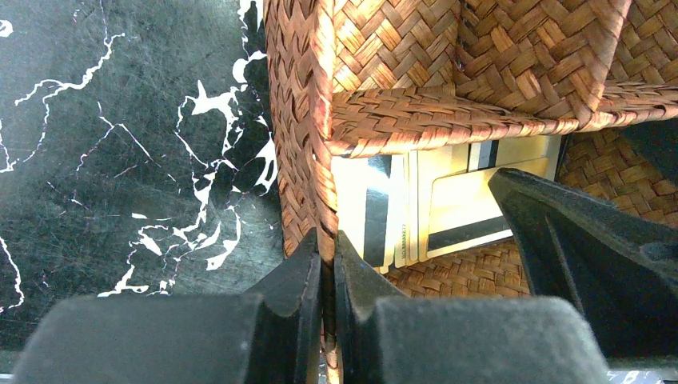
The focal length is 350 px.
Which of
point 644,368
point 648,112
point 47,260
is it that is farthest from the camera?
point 47,260

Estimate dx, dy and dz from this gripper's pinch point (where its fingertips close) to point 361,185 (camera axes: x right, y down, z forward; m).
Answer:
(0.017, -0.023, 0.030)

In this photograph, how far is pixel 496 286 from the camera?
0.199 meters

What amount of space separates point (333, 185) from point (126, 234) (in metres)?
0.119

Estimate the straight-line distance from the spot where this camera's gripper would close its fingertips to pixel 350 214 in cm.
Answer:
3.9

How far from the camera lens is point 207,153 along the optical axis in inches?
6.28

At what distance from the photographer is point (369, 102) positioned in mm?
142

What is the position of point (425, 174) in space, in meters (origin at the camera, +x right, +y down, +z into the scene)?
(0.051, -0.012, 0.189)

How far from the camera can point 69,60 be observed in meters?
0.129

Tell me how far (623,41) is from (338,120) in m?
0.173

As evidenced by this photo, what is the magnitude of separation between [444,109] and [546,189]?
49 mm

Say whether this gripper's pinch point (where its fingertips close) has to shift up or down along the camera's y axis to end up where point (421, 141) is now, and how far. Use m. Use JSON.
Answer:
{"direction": "up", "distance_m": 0.034}

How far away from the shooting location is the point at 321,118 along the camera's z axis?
0.092m

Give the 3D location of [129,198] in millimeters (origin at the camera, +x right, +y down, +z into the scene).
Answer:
(-93, 2, 157)

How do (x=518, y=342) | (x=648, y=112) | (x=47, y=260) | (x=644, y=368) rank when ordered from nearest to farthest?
(x=518, y=342), (x=644, y=368), (x=648, y=112), (x=47, y=260)

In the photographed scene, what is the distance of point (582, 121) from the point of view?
0.378ft

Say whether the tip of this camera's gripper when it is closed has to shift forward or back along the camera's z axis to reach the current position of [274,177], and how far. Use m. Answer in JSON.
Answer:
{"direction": "forward", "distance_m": 0.025}

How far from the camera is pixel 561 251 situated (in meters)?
0.124

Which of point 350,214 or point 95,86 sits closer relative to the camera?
point 95,86

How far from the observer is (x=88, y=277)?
0.545ft

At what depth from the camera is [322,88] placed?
0.089 metres

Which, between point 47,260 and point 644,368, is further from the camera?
point 47,260

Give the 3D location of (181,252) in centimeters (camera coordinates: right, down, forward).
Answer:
(-7.7, 2.9, 17.6)

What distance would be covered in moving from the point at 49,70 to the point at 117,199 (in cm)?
5.7

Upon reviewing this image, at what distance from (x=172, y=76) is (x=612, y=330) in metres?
0.185

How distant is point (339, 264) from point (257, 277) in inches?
4.33

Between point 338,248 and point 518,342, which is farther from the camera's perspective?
point 338,248
